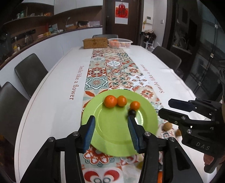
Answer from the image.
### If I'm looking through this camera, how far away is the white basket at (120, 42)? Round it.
74 centimeters.

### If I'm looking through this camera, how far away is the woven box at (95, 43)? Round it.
75 centimeters.

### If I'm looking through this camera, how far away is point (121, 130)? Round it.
22 centimeters.

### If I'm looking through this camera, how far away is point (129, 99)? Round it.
29 centimeters.

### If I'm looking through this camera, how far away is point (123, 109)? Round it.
27 centimeters.

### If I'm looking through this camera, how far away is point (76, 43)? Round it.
146 centimeters.

